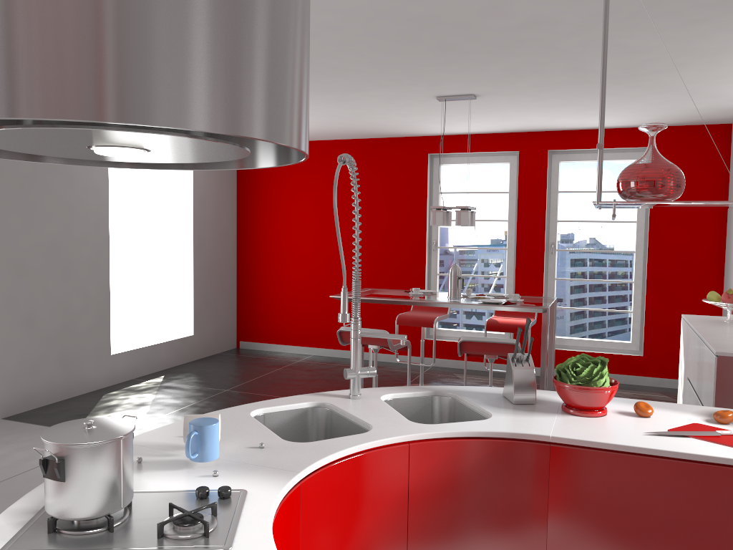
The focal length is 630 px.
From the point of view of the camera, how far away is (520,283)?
22.5 ft

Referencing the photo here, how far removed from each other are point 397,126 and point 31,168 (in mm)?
3396

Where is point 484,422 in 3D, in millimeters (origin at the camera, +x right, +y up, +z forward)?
(400, -502, 2156)

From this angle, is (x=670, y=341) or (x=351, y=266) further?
(x=351, y=266)

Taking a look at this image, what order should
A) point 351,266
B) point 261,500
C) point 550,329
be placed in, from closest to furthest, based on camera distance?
1. point 261,500
2. point 550,329
3. point 351,266

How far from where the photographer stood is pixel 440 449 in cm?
205

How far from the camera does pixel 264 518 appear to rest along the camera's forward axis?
1419 millimetres

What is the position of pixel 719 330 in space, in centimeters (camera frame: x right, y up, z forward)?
(242, -38, 436)

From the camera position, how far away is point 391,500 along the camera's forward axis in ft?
6.57

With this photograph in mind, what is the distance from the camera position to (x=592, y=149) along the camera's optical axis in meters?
6.54

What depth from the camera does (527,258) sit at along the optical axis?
22.3ft

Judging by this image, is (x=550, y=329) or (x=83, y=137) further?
(x=550, y=329)

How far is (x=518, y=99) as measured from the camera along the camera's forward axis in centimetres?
510

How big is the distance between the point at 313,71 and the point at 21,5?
3728 millimetres

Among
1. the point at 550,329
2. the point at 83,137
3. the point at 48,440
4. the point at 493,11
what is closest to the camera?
the point at 83,137

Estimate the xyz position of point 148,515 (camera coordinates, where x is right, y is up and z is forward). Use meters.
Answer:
(-0.48, -0.53, 1.41)

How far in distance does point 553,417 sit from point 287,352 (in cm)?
592

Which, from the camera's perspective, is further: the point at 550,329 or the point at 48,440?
the point at 550,329

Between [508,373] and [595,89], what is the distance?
3.11 meters

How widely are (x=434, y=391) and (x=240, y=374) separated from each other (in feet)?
14.6

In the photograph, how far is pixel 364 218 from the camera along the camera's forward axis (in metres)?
7.45

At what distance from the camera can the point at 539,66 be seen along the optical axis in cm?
409

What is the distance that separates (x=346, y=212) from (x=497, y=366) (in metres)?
2.48
